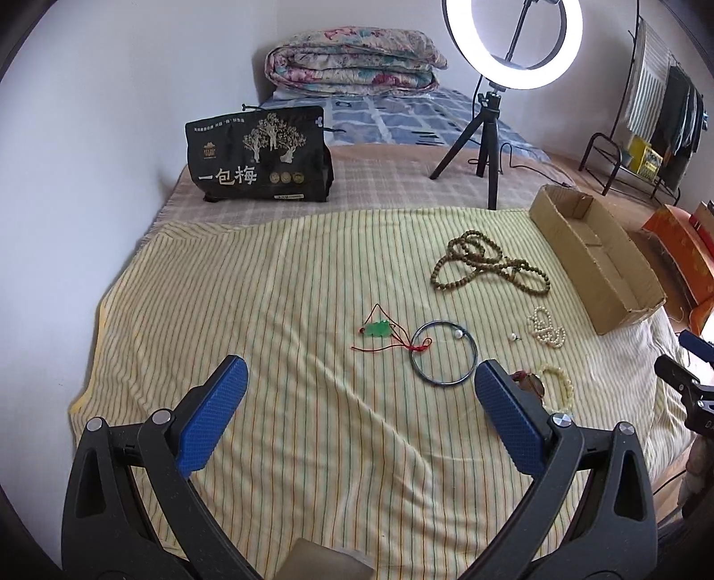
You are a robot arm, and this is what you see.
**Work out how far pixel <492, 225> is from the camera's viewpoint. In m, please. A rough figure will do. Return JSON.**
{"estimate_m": 0.38}

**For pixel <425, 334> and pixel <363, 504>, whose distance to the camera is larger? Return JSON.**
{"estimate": "pixel <425, 334>"}

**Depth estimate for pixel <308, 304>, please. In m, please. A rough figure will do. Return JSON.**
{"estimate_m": 0.29}

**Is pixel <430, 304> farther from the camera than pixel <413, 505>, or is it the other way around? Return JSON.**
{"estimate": "pixel <430, 304>"}

